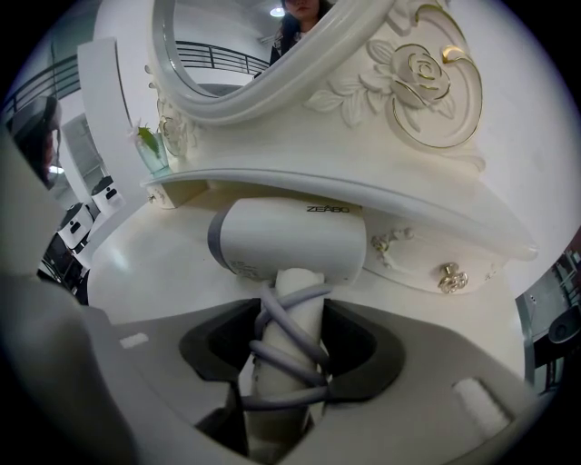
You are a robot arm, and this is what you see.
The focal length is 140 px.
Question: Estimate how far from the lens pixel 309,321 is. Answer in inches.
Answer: 2.9 in

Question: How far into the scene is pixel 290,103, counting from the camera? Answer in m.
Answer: 0.140 m

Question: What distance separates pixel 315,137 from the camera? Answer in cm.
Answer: 15.9 cm

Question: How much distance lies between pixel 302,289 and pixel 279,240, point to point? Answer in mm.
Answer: 33 mm

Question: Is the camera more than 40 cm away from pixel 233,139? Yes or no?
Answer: no

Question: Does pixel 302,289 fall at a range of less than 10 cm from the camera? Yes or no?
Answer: yes

